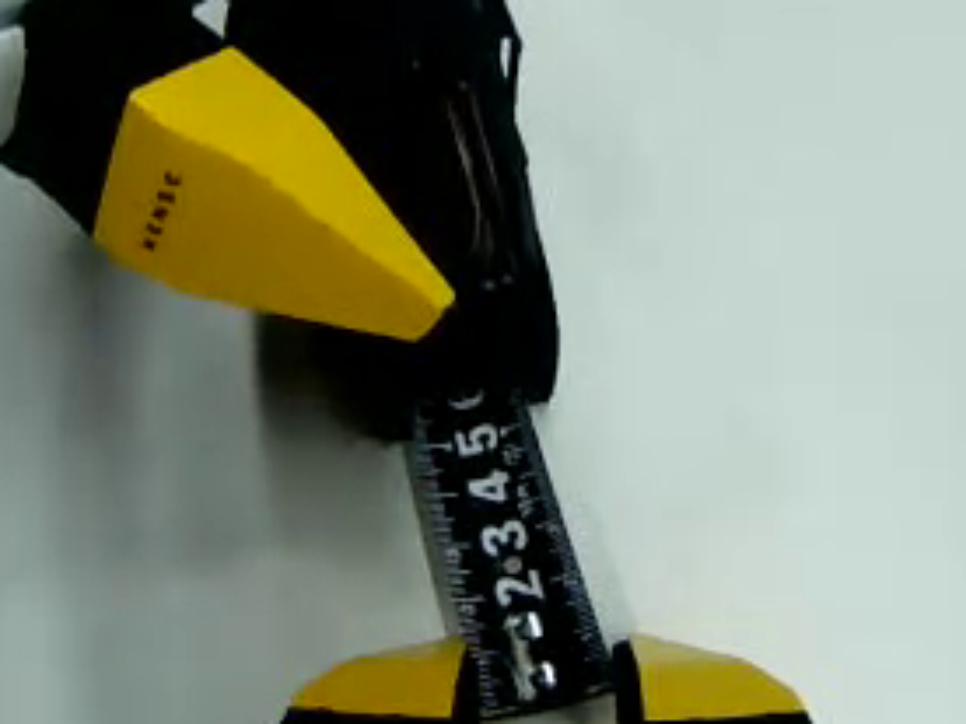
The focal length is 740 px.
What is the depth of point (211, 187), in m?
0.092
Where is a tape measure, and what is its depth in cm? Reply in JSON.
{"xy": [488, 508], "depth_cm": 12.9}
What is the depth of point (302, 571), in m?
0.139
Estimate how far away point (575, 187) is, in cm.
18.4
